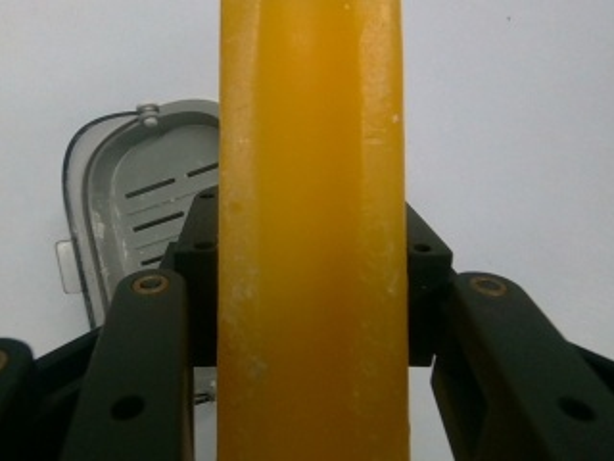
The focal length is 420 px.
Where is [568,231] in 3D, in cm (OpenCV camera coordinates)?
(15.2, 0.1, 25.7)

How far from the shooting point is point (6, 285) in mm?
194

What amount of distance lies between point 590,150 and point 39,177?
31.9 cm

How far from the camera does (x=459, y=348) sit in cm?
7.5

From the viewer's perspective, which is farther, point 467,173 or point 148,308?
point 467,173

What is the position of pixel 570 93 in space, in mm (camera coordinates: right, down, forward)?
(164, -86, 275)

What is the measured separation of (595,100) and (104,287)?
0.306 m

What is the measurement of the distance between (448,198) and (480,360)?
0.630 ft

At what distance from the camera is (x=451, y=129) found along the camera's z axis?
10.06 inches

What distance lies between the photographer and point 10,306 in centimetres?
19.3

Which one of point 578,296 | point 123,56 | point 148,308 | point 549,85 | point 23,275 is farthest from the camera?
point 549,85

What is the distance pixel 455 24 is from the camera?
0.270 m

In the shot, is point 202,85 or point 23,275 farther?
point 202,85

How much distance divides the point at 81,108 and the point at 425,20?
21.2 cm

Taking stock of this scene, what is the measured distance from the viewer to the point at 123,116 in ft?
0.561

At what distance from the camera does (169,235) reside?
18.4 cm

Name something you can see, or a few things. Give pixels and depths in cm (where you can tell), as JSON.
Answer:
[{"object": "grey slotted dish", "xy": [135, 196], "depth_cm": 18.7}, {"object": "orange-yellow bar", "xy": [311, 145]}]

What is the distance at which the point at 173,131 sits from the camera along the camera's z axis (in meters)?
0.187
